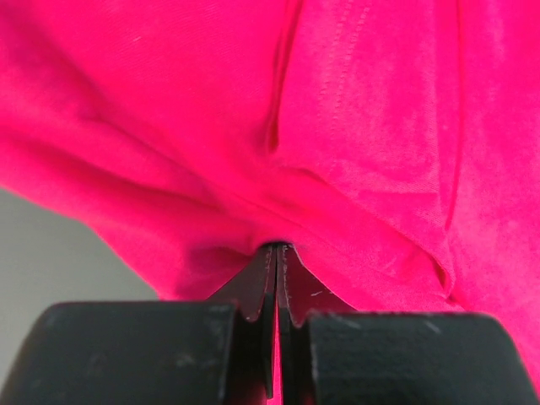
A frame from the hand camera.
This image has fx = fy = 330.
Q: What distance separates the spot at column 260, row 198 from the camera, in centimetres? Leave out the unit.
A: 15.0
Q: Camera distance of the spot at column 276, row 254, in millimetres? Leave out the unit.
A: 120
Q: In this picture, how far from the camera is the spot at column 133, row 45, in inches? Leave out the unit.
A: 5.0
